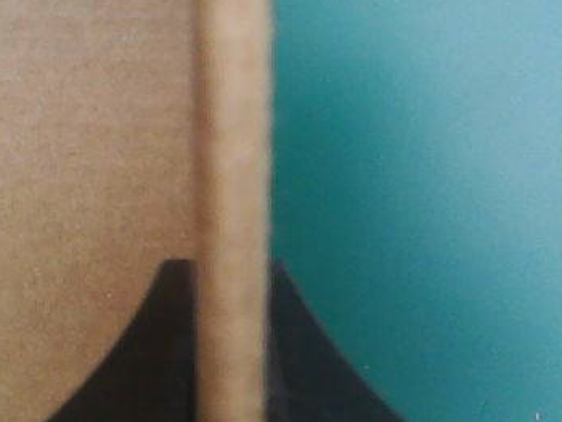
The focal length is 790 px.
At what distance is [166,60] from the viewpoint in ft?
0.48

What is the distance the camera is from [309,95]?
0.886 feet

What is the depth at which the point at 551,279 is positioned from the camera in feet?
0.82

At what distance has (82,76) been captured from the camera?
0.15m

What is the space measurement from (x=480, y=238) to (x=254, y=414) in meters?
0.18

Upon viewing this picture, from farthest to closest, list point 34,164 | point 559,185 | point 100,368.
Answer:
1. point 559,185
2. point 34,164
3. point 100,368

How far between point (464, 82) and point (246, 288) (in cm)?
19.7

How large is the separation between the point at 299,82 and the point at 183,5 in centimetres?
12.9

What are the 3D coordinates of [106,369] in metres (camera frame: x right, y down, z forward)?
(-0.019, 0.017, 0.088)

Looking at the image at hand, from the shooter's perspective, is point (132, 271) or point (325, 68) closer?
point (132, 271)

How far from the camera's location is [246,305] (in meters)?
0.08

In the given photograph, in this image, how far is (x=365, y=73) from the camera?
0.27 metres

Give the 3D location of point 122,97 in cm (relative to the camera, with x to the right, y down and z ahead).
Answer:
(-3.0, -2.2, 14.8)

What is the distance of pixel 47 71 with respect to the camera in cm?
14.7

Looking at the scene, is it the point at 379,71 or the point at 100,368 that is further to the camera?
the point at 379,71

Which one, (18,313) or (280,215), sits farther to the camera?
(280,215)

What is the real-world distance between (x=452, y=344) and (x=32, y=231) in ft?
0.48

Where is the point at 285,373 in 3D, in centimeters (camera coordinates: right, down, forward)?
(0.0, 1.8, 9.0)

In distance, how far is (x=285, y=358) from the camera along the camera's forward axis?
0.09m

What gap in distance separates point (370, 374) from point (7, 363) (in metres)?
0.13

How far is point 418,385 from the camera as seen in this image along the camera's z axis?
0.845 feet

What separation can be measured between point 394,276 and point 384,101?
5.7cm

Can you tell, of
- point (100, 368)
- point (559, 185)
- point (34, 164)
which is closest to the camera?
point (100, 368)
